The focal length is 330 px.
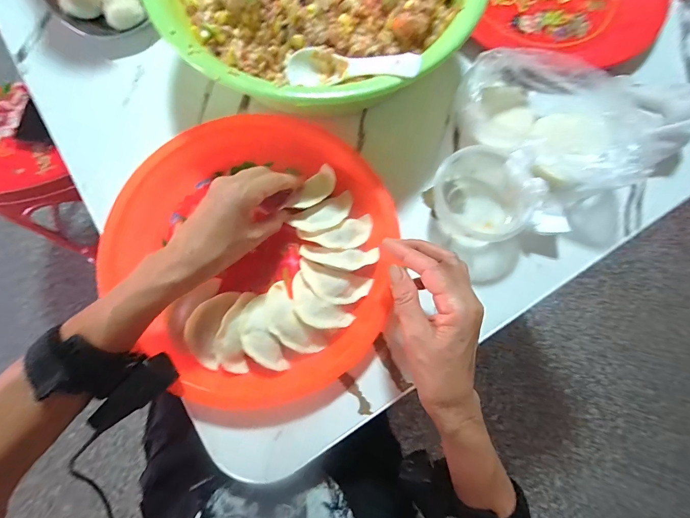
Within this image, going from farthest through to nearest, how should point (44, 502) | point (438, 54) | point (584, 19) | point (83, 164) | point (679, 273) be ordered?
point (679, 273) > point (44, 502) > point (584, 19) > point (83, 164) > point (438, 54)

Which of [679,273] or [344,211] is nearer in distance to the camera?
[344,211]

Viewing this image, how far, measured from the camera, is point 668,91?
385 millimetres

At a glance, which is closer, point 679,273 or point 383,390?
point 383,390

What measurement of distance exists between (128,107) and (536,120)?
1.603 feet

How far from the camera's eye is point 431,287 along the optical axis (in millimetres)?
259

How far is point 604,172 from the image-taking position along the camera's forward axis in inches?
13.36

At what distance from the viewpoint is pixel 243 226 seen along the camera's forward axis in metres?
0.289

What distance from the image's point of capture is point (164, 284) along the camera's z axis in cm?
25.8

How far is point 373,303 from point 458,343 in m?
0.115

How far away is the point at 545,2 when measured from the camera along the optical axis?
0.442m

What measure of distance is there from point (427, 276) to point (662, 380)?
42.51 inches

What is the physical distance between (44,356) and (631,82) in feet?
2.130

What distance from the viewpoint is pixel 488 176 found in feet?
1.239

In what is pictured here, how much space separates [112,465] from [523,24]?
4.331 ft

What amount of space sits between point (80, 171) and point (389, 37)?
0.369 m

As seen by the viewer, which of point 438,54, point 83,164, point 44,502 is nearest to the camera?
point 438,54

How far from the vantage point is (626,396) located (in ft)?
3.046

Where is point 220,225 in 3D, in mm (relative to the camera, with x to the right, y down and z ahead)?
(-106, -28, 274)

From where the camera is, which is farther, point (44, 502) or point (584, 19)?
point (44, 502)

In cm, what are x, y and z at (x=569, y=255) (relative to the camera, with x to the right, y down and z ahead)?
(24.7, -0.4, 36.9)

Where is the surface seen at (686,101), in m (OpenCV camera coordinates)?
(0.378, -0.175, 0.374)

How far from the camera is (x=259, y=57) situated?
1.165ft
